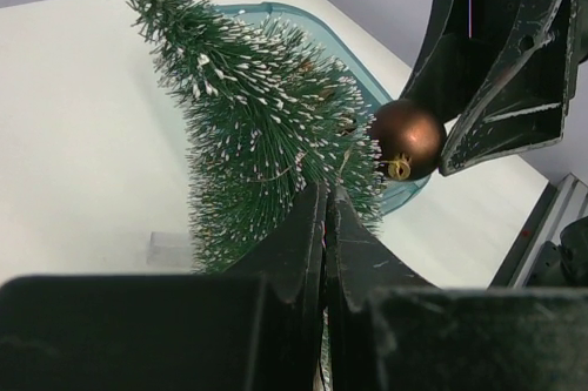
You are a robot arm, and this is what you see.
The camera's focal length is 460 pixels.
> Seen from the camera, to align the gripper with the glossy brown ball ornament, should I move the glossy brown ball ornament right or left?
left
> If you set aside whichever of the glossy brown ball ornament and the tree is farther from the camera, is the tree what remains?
yes
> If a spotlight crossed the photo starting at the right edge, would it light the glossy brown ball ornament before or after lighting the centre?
before
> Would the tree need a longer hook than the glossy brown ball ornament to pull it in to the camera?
no
